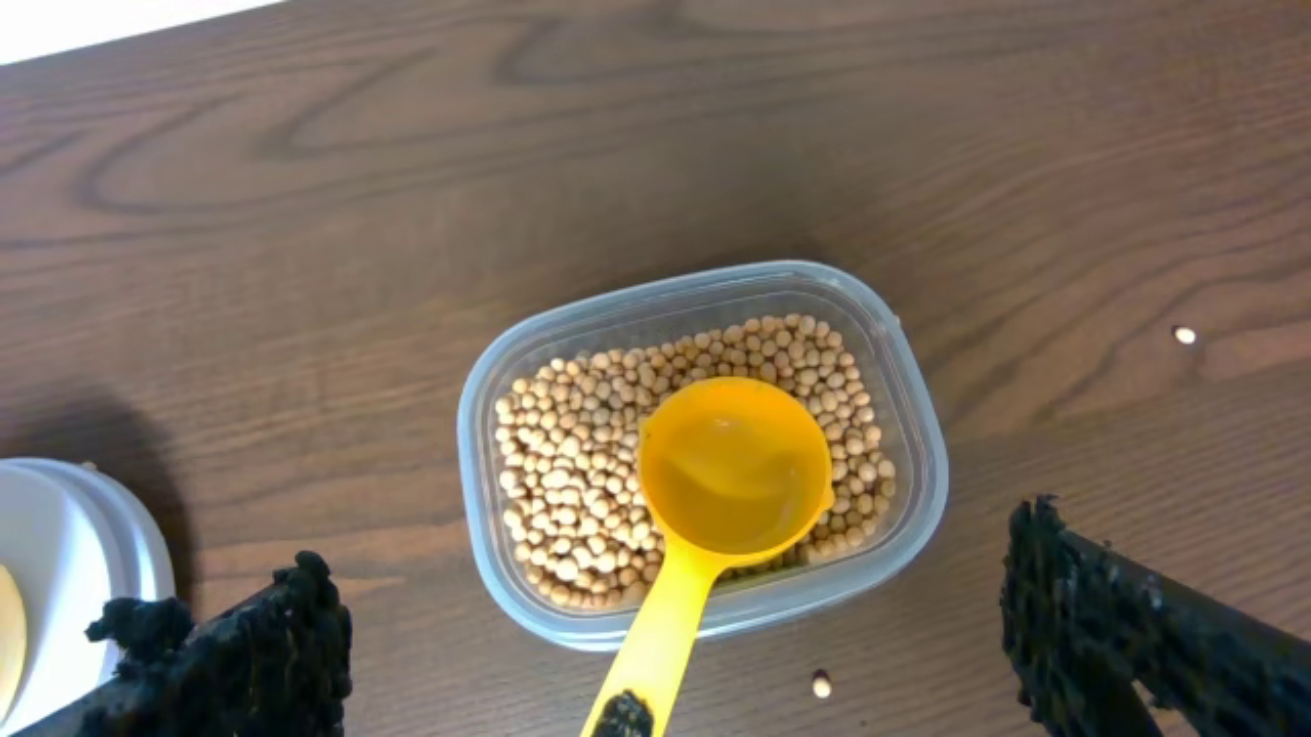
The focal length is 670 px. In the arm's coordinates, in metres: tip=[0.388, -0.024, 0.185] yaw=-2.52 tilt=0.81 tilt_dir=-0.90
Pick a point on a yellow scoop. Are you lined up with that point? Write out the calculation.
Yellow scoop: at (734, 467)
Where the gripper would land if lowered vertically: (667, 621)
Offset right in the image ≈ 0.023 m
Offset up in the image ≈ 0.051 m
Image right, in the arm's axes = (cos(yaw), sin(yaw)) = (cos(-2.52), sin(-2.52)) = (-0.813, -0.582)
Image up, in the arm's axes = (-sin(yaw), cos(yaw)) = (0.582, -0.813)
Move = offset right × image right + offset up × image up = 0.023 × (-0.813, -0.582) + 0.051 × (0.582, -0.813) = (0.011, -0.055) m
Goal = tip + move = (0.388, -0.024) + (0.011, -0.055) = (0.399, -0.079) m
Distance to move = √(0.011² + (-0.055)²) = 0.056 m
Lined up (within 0.02 m)? 0.056 ≥ 0.02, so no
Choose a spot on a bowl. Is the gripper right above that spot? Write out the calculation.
Bowl: at (652, 314)
Where the gripper would land if lowered vertically: (667, 621)
Offset right in the image ≈ -0.006 m
Offset up in the image ≈ 0.107 m
Image right, in the arm's axes = (cos(yaw), sin(yaw)) = (cos(-2.52), sin(-2.52)) = (-0.813, -0.582)
Image up, in the arm's axes = (-sin(yaw), cos(yaw)) = (0.582, -0.813)
Move = offset right × image right + offset up × image up = -0.006 × (-0.813, -0.582) + 0.107 × (0.582, -0.813) = (0.067, -0.083) m
Goal = tip + move = (0.388, -0.024) + (0.067, -0.083) = (0.455, -0.107) m
Distance to move = √(0.067² + (-0.083)²) = 0.107 m
Lined up (within 0.02 m)? 0.107 ≥ 0.02, so no
